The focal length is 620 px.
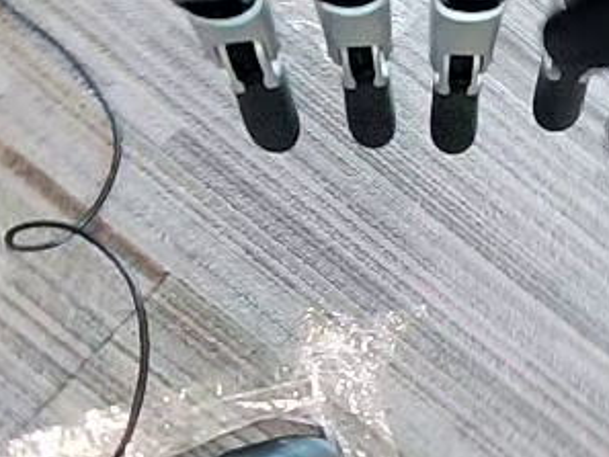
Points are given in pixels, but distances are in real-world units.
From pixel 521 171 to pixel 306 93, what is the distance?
235 millimetres

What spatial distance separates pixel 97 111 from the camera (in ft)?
2.10

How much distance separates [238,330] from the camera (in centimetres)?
60.8

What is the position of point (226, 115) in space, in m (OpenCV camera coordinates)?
(-0.074, -0.112, 0.634)

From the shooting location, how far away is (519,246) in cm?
59.8

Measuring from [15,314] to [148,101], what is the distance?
22.7cm

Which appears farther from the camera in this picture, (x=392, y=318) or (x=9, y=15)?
(x=9, y=15)

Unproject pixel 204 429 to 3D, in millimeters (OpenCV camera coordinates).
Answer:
(-86, 181, 600)

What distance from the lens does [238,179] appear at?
0.63 m

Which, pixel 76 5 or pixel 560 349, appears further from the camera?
pixel 76 5

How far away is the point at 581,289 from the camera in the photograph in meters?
0.59

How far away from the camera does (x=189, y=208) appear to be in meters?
0.62

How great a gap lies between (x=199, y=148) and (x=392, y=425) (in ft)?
1.06

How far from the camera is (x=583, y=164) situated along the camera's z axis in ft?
1.98

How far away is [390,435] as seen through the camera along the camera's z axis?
585 millimetres

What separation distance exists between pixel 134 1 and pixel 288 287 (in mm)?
325

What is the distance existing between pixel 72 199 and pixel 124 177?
0.162ft

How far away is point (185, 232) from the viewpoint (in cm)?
62.3

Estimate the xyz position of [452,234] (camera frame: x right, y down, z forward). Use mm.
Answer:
(147, 6, 604)

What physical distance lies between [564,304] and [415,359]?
0.16 meters
